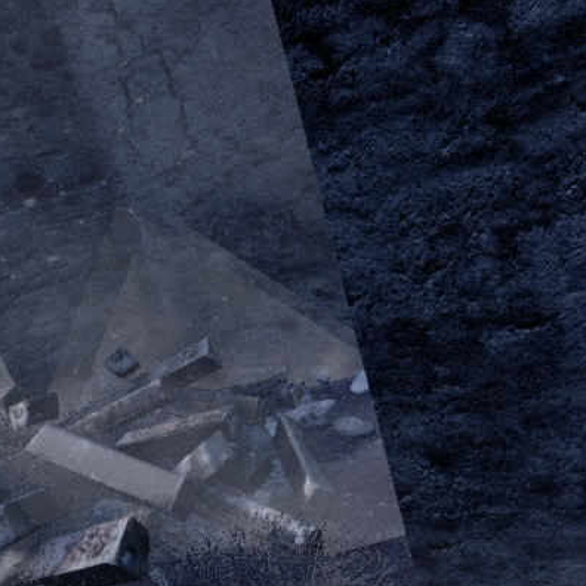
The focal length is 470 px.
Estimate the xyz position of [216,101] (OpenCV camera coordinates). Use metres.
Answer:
(-0.64, -1.61, 3.77)

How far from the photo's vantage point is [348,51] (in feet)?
4.00

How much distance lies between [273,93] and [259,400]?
98.7 inches

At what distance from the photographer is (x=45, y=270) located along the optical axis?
4.28m

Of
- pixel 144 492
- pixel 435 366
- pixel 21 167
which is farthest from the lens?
pixel 21 167

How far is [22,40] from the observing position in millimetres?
3720

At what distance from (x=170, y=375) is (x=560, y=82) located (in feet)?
12.9

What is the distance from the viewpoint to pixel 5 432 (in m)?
4.59

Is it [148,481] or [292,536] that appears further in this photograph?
[148,481]

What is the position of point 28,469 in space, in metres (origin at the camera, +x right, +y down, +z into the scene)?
(-2.05, 1.34, 3.88)

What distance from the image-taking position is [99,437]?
414cm

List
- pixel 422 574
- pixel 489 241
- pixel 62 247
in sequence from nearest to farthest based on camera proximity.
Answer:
pixel 489 241, pixel 422 574, pixel 62 247

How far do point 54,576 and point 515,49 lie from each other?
3.24m

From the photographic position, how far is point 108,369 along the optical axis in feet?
15.0

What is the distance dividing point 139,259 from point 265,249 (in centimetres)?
128

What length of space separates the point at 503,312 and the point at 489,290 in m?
0.09

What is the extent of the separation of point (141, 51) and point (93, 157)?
108 centimetres

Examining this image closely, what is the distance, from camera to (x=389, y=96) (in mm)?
1254

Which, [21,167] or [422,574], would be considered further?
[21,167]

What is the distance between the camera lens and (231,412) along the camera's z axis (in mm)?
3812

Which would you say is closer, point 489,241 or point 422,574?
point 489,241

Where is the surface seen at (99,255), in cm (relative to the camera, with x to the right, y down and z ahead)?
(-182, -38, 444)

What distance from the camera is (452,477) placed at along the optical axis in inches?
70.7
